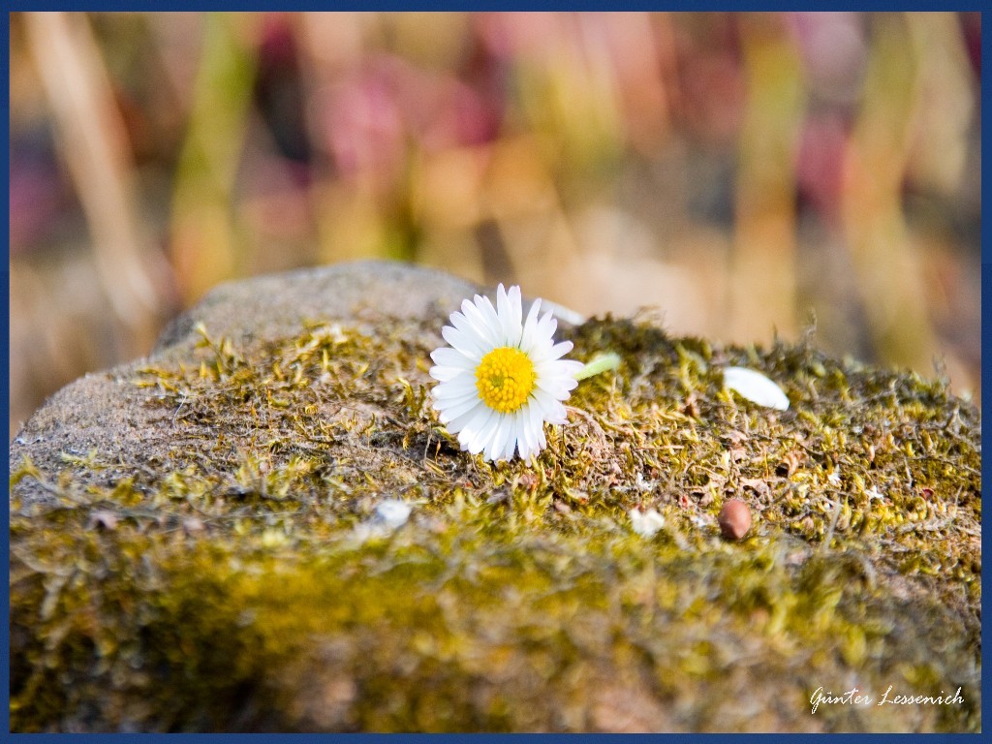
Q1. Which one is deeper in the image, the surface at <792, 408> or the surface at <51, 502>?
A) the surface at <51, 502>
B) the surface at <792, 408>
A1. B

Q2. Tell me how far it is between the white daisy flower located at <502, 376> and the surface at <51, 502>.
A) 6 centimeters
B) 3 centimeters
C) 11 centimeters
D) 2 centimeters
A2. A

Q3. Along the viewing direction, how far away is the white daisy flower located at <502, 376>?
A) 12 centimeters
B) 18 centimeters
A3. B

